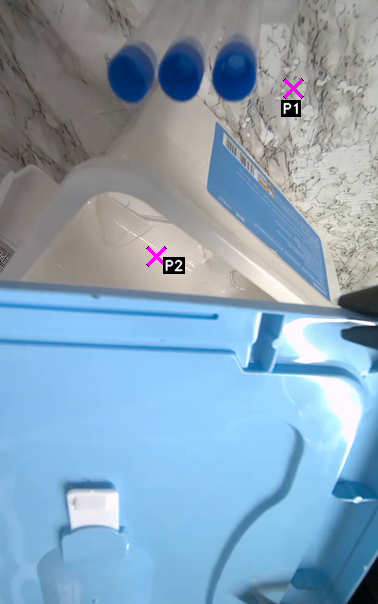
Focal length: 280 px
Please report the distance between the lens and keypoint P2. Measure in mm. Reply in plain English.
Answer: Maybe 426 millimetres.
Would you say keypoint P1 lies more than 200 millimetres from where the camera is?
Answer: Yes.
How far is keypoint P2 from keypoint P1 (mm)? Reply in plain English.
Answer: My estimate is 246 millimetres.
